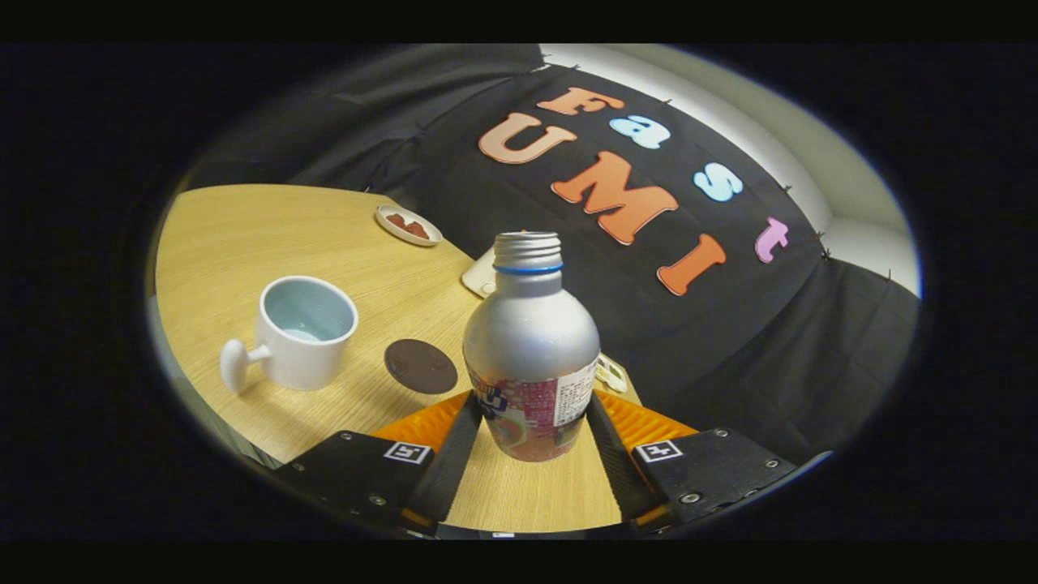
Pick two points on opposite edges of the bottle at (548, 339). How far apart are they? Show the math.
Physical size ≈ 6.4 cm
Edges: (466, 365), (596, 325)
Apparent size = sqrt((596 - 466)^2 + (365 - 325)^2) = 136 px
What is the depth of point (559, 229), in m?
0.87
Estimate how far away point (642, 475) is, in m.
0.06
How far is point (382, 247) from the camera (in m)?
0.49
